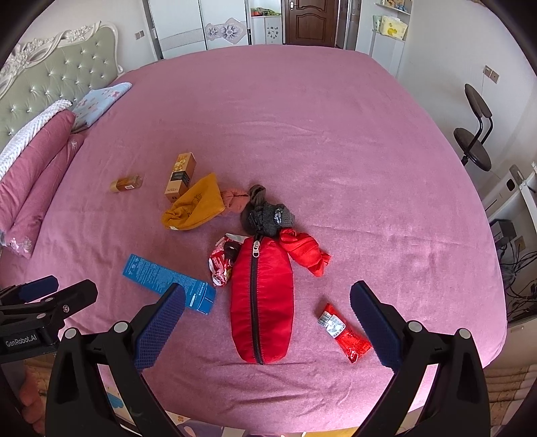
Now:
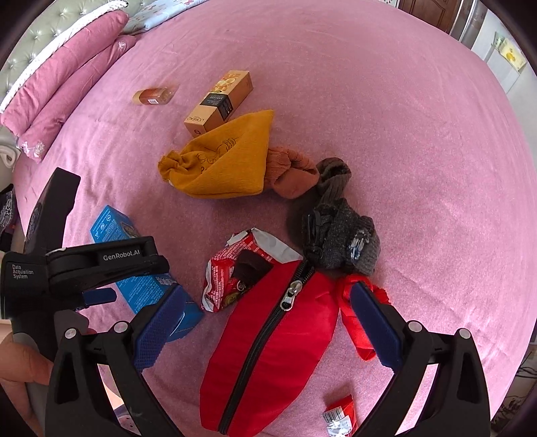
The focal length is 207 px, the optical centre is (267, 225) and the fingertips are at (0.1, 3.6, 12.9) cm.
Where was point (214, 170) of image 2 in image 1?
[196, 212]
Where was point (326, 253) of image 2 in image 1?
[266, 227]
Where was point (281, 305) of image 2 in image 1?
[253, 255]
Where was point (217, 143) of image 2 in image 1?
[190, 199]
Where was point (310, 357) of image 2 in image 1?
[286, 286]
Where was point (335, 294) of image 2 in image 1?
[278, 242]
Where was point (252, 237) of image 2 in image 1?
[227, 237]
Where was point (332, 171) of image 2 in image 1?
[256, 192]
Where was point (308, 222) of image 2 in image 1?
[251, 217]
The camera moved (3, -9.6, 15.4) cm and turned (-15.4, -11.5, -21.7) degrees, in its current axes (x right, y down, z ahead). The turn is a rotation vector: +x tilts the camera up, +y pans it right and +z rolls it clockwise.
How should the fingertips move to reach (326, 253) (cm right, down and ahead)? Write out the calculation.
In image 1: (266, 227)
Lens distortion: small
With the camera's turn undone = (266, 227) rotated by (15.4, 11.5, 21.7) degrees = (318, 178)
Shift in y = 178 - 253 = -75 px
Pixels from centre = 178 - 225 = -47 px
Depth = (focal length * move down - pixels from centre * move ahead) / shift = (207 * (-9.6) - (-47) * 15.4) / (-75) = (-1987.2 - (-723.8)) / (-75) = -1263.4 / (-75) = 16.8 cm
Right of the camera: about 5.0 cm
Down from the camera: about 2.4 cm
From the fingertips = (right, down, depth) - fingertips = (5.0, 2.4, 16.8) - (0.1, 3.6, 12.9) = (4.9, -1.2, 3.9) cm
Between the fingers? no
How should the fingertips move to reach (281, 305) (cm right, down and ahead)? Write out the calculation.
In image 1: (253, 255)
Lens distortion: small
With the camera's turn undone = (253, 255) rotated by (15.4, 11.5, 21.7) degrees = (294, 201)
Shift in y = 201 - 305 = -104 px
Pixels from centre = 201 - 225 = -24 px
Depth = (focal length * move down - pixels from centre * move ahead) / shift = (207 * (-9.6) - (-24) * 15.4) / (-104) = (-1987.2 - (-369.6)) / (-104) = -1617.6 / (-104) = 15.6 cm
Right of the camera: about 1.2 cm
Down from the camera: about 6.3 cm
From the fingertips = (right, down, depth) - fingertips = (1.2, 6.3, 15.6) - (0.1, 3.6, 12.9) = (1.1, 2.7, 2.7) cm
Between the fingers? no
